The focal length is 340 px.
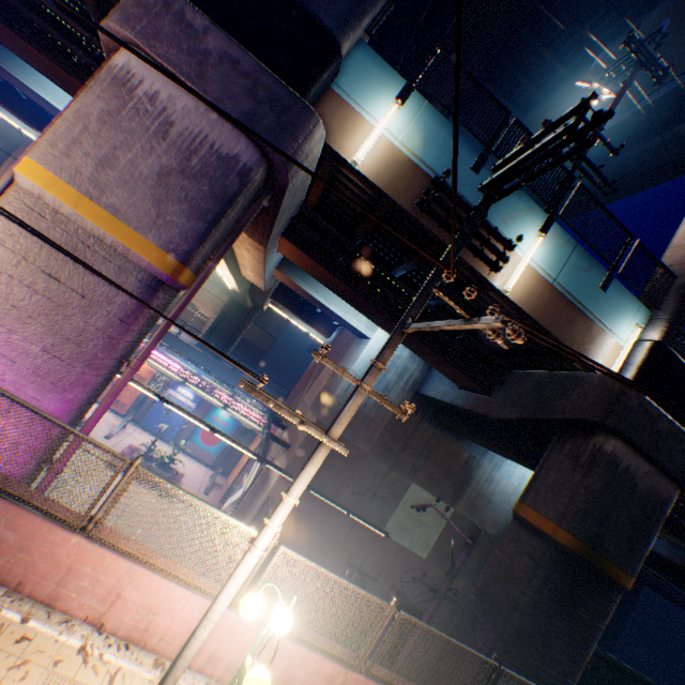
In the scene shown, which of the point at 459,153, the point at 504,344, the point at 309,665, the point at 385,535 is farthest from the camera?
the point at 385,535

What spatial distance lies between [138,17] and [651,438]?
15034 millimetres

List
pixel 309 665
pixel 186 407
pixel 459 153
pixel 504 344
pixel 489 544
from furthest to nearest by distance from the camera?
pixel 186 407
pixel 489 544
pixel 459 153
pixel 309 665
pixel 504 344

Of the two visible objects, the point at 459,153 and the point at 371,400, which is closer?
the point at 459,153

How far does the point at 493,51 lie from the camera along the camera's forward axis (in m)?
18.3

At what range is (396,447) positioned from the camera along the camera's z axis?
17.9m

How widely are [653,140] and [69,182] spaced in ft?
77.2

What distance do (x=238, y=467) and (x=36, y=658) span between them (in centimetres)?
1915

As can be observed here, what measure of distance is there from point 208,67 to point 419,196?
202 inches

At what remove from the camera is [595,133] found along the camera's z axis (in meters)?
10.2

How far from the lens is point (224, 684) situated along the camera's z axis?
5.34m

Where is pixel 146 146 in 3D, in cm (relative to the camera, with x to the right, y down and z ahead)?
(-369, -369, 643)

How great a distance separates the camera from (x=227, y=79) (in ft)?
21.9

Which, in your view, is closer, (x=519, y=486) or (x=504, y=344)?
(x=504, y=344)

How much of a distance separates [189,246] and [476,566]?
21621 millimetres

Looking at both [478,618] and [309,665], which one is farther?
[478,618]

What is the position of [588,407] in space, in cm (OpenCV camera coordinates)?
(665, 175, 927)

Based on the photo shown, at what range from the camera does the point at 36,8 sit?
9.55m

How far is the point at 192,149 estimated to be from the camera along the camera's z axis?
6.61 meters

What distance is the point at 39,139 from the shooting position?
6.42 meters

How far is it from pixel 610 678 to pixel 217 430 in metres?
32.5

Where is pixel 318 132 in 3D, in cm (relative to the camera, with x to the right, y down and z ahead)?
(-51, -448, 730)

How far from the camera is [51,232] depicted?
6.17m
